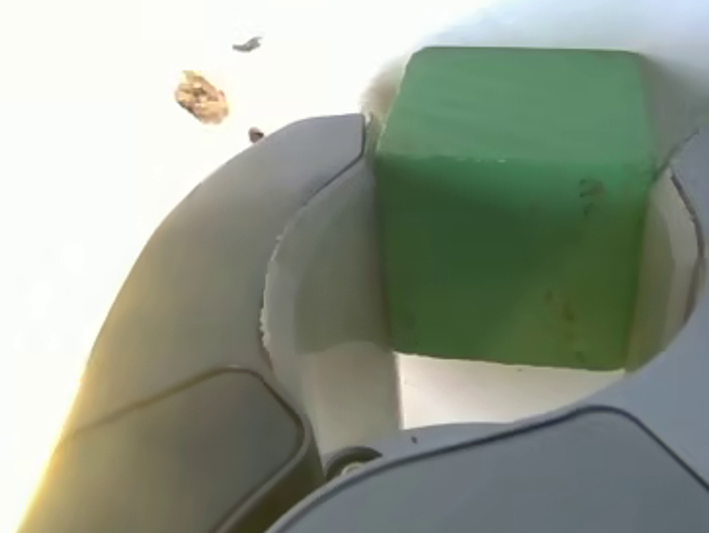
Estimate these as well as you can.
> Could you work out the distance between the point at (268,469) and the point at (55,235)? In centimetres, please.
14.4
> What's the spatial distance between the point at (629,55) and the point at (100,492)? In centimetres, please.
10.7
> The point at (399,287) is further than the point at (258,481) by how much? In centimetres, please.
5.3
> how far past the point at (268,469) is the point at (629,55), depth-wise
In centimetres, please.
6.0
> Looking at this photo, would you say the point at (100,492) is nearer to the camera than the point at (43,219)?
Yes.
